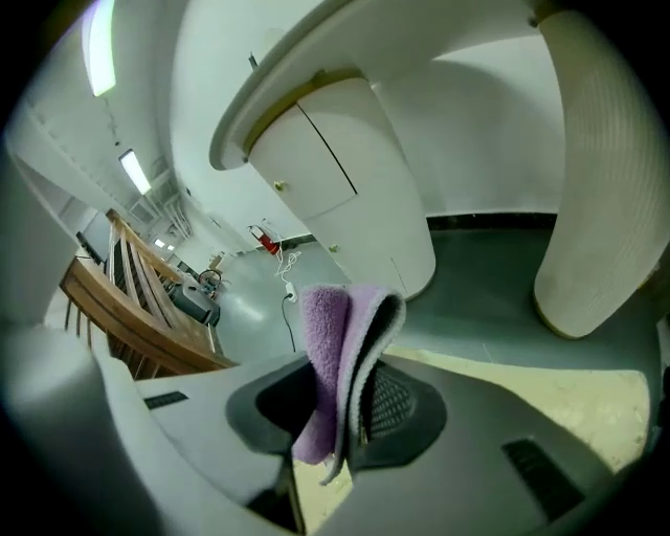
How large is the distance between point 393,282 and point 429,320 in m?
0.21

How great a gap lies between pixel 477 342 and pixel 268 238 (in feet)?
7.10

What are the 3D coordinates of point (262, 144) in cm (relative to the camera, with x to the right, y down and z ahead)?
(-15.8, -26.7, 26.2)

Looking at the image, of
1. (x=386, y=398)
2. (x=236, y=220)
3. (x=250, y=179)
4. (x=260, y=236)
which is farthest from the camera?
(x=236, y=220)

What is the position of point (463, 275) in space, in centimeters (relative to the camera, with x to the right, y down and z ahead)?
(50.9, 1.7, 54.3)

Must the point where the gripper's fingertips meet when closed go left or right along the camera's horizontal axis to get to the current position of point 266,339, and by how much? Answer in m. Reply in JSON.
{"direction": "left", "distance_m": 0.468}

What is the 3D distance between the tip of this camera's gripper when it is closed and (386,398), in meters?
0.05

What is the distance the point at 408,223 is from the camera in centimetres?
40.7

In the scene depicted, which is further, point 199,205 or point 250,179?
point 199,205

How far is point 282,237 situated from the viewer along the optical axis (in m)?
1.80

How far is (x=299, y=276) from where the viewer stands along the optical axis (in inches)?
48.79

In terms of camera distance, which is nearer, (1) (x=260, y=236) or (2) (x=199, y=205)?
(1) (x=260, y=236)

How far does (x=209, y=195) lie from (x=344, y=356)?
112.79 inches

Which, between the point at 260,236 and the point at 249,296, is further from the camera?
the point at 260,236

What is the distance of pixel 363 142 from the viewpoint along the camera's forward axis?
0.869ft

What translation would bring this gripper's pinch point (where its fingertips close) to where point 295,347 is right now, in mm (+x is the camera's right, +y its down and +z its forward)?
(-218, 353, 684)

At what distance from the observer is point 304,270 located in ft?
4.15

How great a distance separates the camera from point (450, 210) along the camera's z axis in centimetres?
64.2

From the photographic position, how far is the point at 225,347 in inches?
47.00

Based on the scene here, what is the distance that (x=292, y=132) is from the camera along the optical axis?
0.776 feet

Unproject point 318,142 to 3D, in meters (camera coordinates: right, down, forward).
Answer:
(-0.036, -0.246, 0.252)

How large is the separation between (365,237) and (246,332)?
1.26 meters

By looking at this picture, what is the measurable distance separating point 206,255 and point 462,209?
6.09 metres

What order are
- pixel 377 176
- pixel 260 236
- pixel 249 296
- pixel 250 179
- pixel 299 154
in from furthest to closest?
pixel 260 236 → pixel 249 296 → pixel 250 179 → pixel 377 176 → pixel 299 154

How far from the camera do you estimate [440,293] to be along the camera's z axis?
0.56 metres

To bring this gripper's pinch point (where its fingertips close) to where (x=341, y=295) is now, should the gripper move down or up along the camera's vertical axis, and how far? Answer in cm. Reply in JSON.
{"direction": "up", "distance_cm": 4.0}

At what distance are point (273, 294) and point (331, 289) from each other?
4.410 feet
